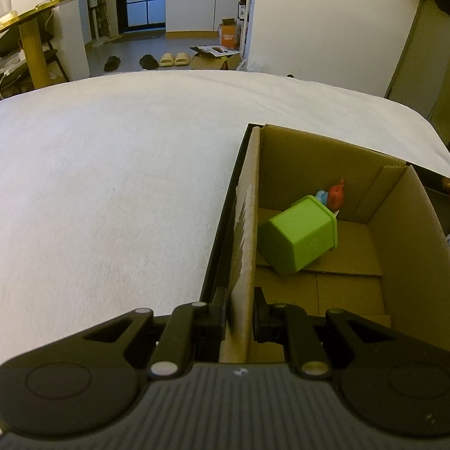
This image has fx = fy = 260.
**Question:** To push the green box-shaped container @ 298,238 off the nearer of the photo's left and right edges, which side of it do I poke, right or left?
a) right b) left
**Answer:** b)

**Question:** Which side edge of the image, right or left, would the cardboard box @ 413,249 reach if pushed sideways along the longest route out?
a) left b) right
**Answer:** a)

